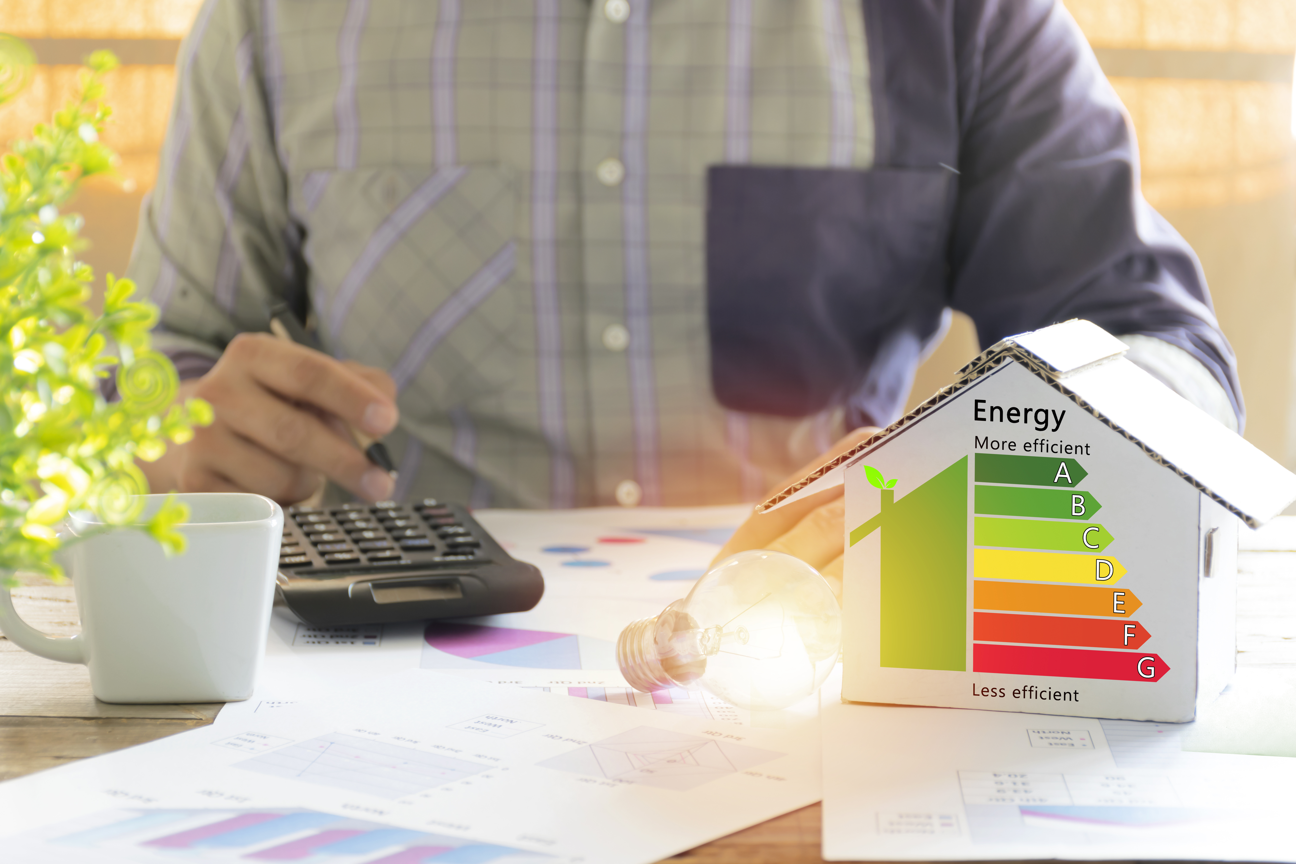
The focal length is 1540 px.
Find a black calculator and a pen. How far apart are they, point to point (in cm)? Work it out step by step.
Black calculator: at (398, 565), depth ~ 59.0 cm
Pen: at (299, 337), depth ~ 86.9 cm
Offset in the image plane ~ 14.5 cm
Depth offset = 86.9 - 59.0 = 27.9 cm
Total distance = sqrt(offset in the image plane**2 + depth offset**2) = sqrt(14.5**2 + 27.9**2) = 31.4 cm
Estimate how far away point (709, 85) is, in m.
0.859
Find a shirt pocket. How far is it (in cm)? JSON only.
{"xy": [818, 280], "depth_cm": 86.4}
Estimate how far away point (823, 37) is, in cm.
85.4
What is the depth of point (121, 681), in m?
0.497
